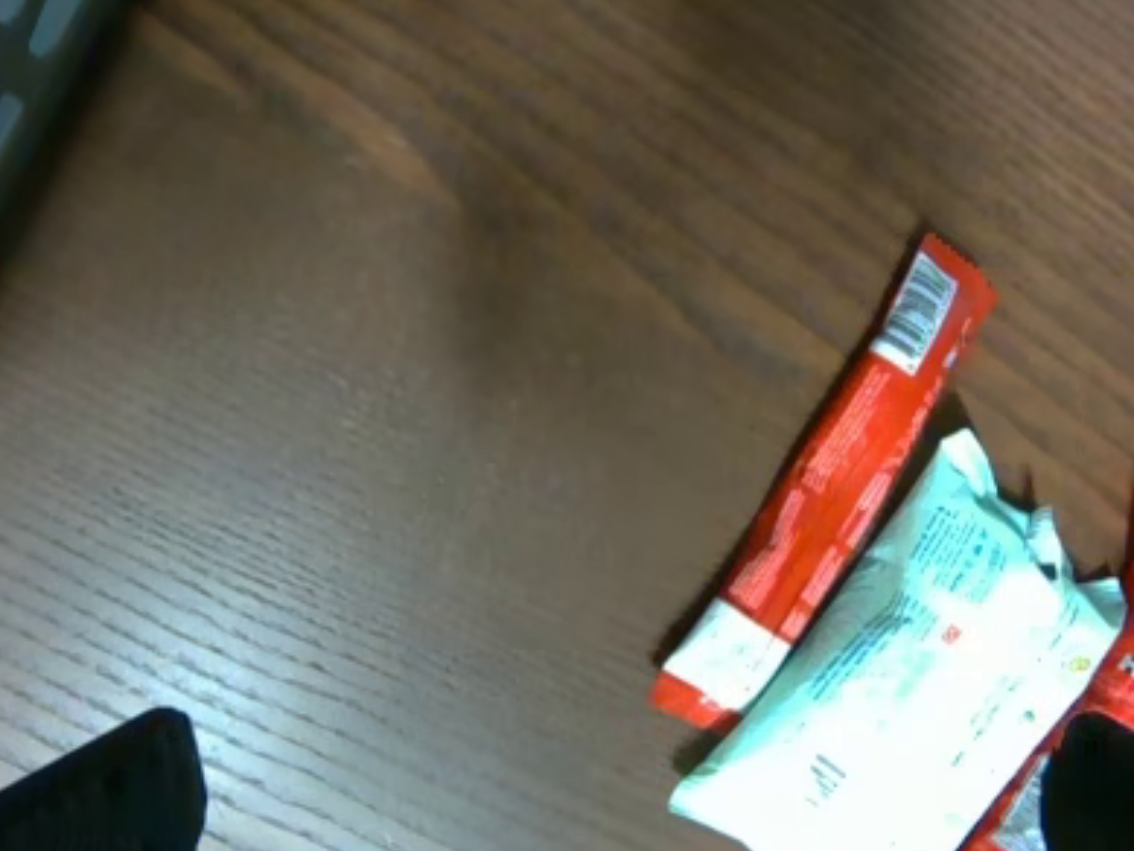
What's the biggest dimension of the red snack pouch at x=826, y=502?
15 cm end to end.
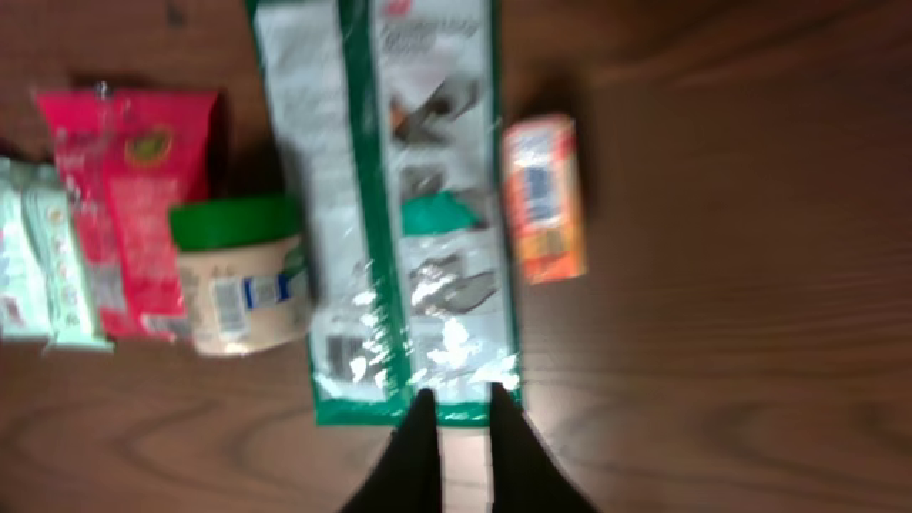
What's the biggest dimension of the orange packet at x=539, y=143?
7 cm end to end.
